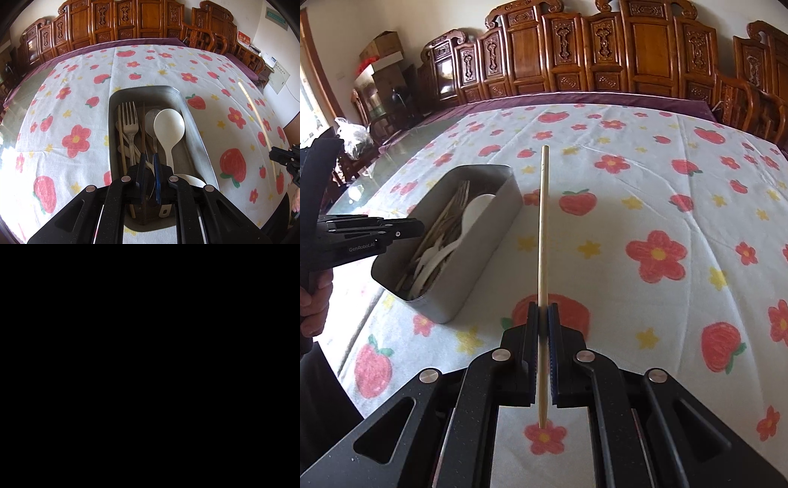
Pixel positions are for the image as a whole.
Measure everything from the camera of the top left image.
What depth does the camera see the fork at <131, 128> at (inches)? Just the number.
7.5
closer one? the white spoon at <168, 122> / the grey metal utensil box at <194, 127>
grey metal utensil box
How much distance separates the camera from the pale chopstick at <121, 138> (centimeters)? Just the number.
18.0
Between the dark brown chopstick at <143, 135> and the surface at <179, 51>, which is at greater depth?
surface at <179, 51>
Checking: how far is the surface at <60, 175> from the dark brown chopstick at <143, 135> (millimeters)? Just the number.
174
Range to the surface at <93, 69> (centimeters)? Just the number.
32.4
